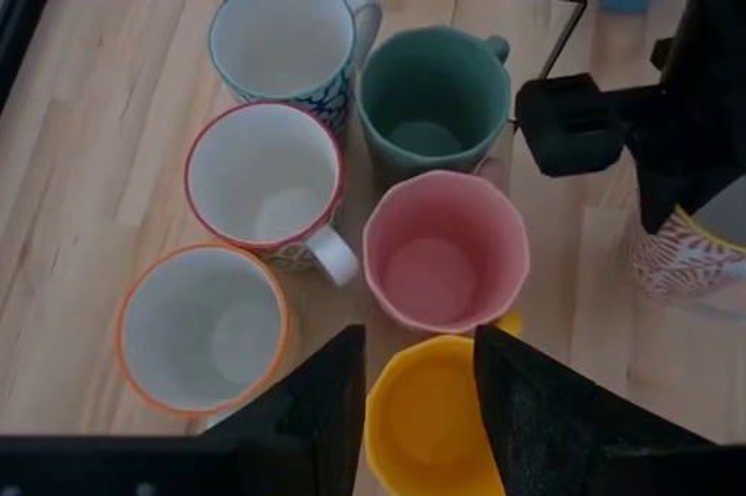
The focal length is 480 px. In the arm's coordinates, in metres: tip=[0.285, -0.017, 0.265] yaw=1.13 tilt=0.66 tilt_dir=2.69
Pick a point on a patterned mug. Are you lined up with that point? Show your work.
Patterned mug: at (288, 44)
Going straight down, the gripper lands at: (397, 402)
Error right in the image ~ -0.067 m
Error up in the image ~ 0.195 m
Image right, in the arm's axes = (cos(yaw), sin(yaw)) = (cos(1.13), sin(1.13)) = (0.427, 0.904)
Image up, in the arm's axes = (-sin(yaw), cos(yaw)) = (-0.904, 0.427)
Move = error right * image right + error up * image up = -0.067 * (0.427, 0.904) + 0.195 * (-0.904, 0.427) = (-0.205, 0.023) m
Goal = tip + move = (0.285, -0.017) + (-0.205, 0.023) = (0.080, 0.006) m
Length of the move = sqrt((-0.205)**2 + 0.023**2) = 0.206 m
Lined up (within 0.02 m)? 0.206 >= 0.02, so no
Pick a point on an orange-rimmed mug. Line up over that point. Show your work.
Orange-rimmed mug: at (203, 322)
Going straight down, the gripper lands at: (397, 402)
Error right in the image ~ -0.123 m
Error up in the image ~ 0.044 m
Image right, in the arm's axes = (cos(yaw), sin(yaw)) = (cos(1.13), sin(1.13)) = (0.427, 0.904)
Image up, in the arm's axes = (-sin(yaw), cos(yaw)) = (-0.904, 0.427)
Move = error right * image right + error up * image up = -0.123 * (0.427, 0.904) + 0.044 * (-0.904, 0.427) = (-0.092, -0.092) m
Goal = tip + move = (0.285, -0.017) + (-0.092, -0.092) = (0.193, -0.109) m
Length of the move = sqrt((-0.092)**2 + (-0.092)**2) = 0.130 m
Lined up before moving (within 0.02 m)? 0.130 >= 0.02, so no
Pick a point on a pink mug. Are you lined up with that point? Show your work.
Pink mug: at (445, 242)
Going straight down, the gripper lands at: (397, 402)
Error right in the image ~ 0.034 m
Error up in the image ~ 0.110 m
Image right, in the arm's axes = (cos(yaw), sin(yaw)) = (cos(1.13), sin(1.13)) = (0.427, 0.904)
Image up, in the arm's axes = (-sin(yaw), cos(yaw)) = (-0.904, 0.427)
Move = error right * image right + error up * image up = 0.034 * (0.427, 0.904) + 0.110 * (-0.904, 0.427) = (-0.085, 0.078) m
Goal = tip + move = (0.285, -0.017) + (-0.085, 0.078) = (0.200, 0.061) m
Length of the move = sqrt((-0.085)**2 + 0.078**2) = 0.115 m
Lined up (within 0.02 m)? 0.115 >= 0.02, so no
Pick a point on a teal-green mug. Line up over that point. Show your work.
Teal-green mug: at (435, 75)
Going straight down, the gripper lands at: (397, 402)
Error right in the image ~ 0.023 m
Error up in the image ~ 0.203 m
Image right, in the arm's axes = (cos(yaw), sin(yaw)) = (cos(1.13), sin(1.13)) = (0.427, 0.904)
Image up, in the arm's axes = (-sin(yaw), cos(yaw)) = (-0.904, 0.427)
Move = error right * image right + error up * image up = 0.023 * (0.427, 0.904) + 0.203 * (-0.904, 0.427) = (-0.174, 0.107) m
Goal = tip + move = (0.285, -0.017) + (-0.174, 0.107) = (0.111, 0.090) m
Length of the move = sqrt((-0.174)**2 + 0.107**2) = 0.204 m
Lined up before moving (within 0.02 m)? 0.204 >= 0.02, so no
